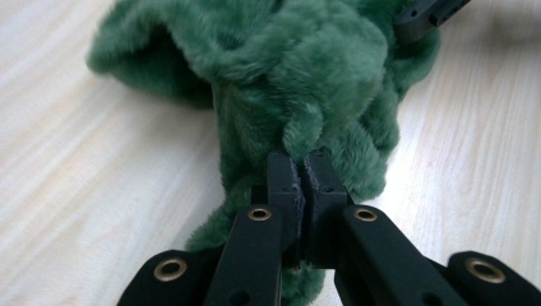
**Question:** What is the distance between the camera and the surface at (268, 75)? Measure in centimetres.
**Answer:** 9.4 centimetres.

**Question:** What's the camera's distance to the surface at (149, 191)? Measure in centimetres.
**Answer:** 15.4 centimetres.

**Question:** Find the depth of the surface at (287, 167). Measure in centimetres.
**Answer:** 9.0 centimetres.

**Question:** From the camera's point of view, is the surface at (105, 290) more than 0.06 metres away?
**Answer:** Yep.

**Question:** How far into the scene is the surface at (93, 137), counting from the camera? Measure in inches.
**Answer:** 6.5 inches.

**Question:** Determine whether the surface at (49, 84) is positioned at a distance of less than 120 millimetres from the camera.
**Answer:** Nope.

